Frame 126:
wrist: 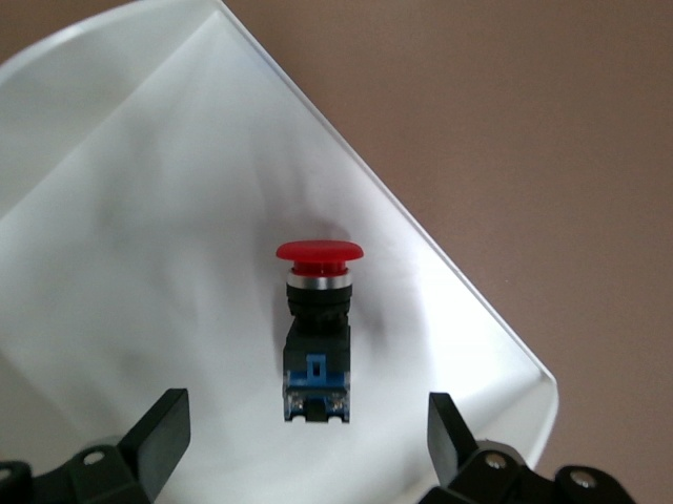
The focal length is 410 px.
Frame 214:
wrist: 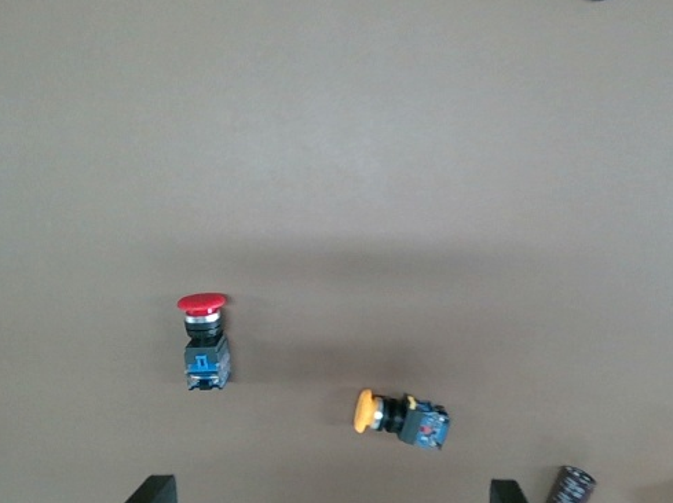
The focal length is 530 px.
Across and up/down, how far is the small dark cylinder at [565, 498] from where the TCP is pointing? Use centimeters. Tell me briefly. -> Translate 20 centimetres to the right and 17 centimetres down.
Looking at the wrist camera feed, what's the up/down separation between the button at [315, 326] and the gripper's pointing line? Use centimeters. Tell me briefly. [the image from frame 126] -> Estimate: 3 centimetres up.
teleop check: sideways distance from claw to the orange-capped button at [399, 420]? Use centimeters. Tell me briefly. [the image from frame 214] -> Maybe 4 centimetres to the right.
